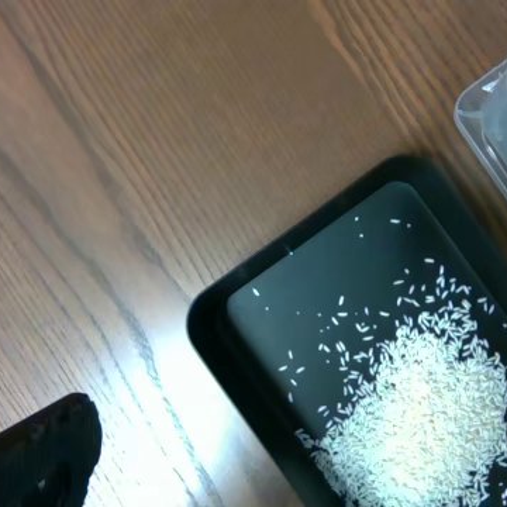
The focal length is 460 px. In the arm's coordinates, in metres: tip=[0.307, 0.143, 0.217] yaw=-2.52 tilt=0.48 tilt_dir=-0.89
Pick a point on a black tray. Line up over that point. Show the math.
Black tray: pixel (262, 314)
Spot straight below the gripper: (308, 311)
Offset right in the image ≈ -0.033 m
Offset up in the image ≈ -0.003 m
Image right, in the arm's axes = (cos(yaw), sin(yaw)) = (cos(-2.52), sin(-2.52)) = (-0.813, -0.582)
Image up, in the arm's axes = (-sin(yaw), cos(yaw)) = (0.582, -0.813)
Move = offset right * image right + offset up * image up = -0.033 * (-0.813, -0.582) + (-0.003) * (0.582, -0.813) = (0.025, 0.022) m
New position = tip + move = (0.307, 0.143) + (0.025, 0.022) = (0.332, 0.165) m
Distance to move = sqrt(0.025^2 + 0.022^2) = 0.033 m
Lined up before moving (within 0.02 m)? 0.033 >= 0.02, so no
